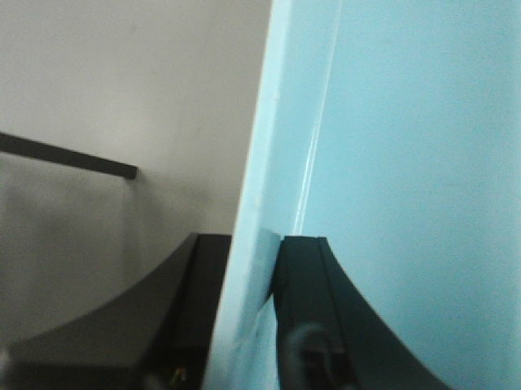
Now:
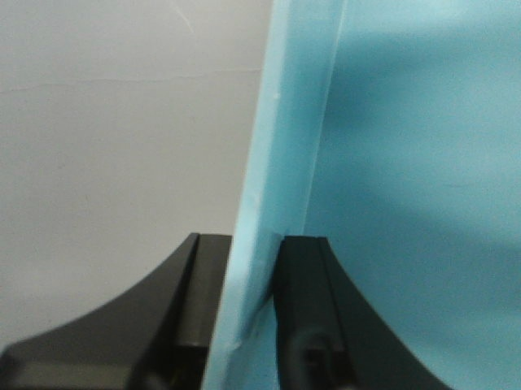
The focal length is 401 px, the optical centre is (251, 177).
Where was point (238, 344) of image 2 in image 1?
[238, 343]
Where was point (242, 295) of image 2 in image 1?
[242, 295]
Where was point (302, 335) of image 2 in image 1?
[300, 334]
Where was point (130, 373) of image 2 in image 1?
on the gripper
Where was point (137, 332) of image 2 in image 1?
on the gripper
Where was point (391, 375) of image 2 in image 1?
on the gripper
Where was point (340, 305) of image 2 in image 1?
on the gripper
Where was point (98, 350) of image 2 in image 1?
on the gripper
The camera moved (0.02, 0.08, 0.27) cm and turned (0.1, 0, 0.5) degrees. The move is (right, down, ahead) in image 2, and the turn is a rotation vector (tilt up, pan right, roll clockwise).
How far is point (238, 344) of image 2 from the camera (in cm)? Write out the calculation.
In image 1: (238, 343)
Lens distortion: small
Without the rotation = (238, 343) rotated by (-0.1, 0, -0.5) degrees = (239, 344)
Parallax in x = 239 - 238 = 1 px, too small to triangulate
Depth by eye ≈ 8.2 cm
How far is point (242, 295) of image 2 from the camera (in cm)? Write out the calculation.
In image 1: (242, 295)
Lens distortion: small
Without the rotation = (242, 295) rotated by (-0.1, 0, -0.5) degrees = (243, 296)
Parallax in x = 243 - 242 = 1 px, too small to triangulate
Depth by eye ≈ 7.8 cm
